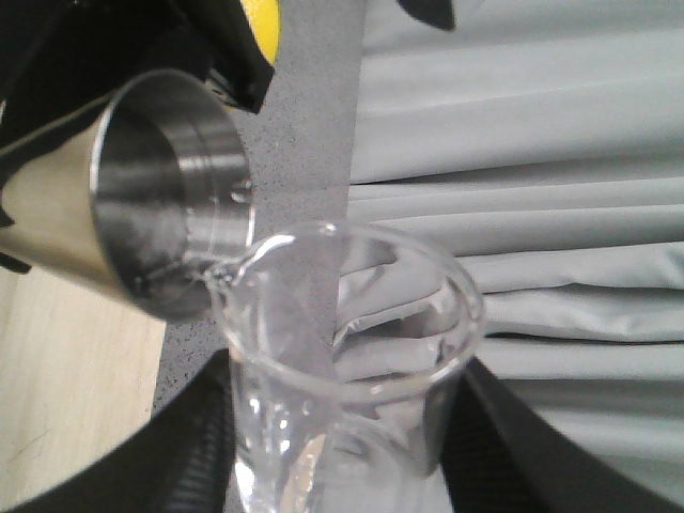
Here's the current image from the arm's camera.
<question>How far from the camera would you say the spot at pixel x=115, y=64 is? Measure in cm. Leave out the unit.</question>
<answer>12.4</answer>
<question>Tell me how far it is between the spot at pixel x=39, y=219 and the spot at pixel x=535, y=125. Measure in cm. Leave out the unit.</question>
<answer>59.1</answer>
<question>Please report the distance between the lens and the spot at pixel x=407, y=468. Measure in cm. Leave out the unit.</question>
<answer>11.9</answer>
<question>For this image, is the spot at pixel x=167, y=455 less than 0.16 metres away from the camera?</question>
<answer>yes</answer>
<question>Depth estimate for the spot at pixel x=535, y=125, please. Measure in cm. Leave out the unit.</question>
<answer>60.0</answer>
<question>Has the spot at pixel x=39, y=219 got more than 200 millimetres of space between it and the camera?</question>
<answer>no</answer>
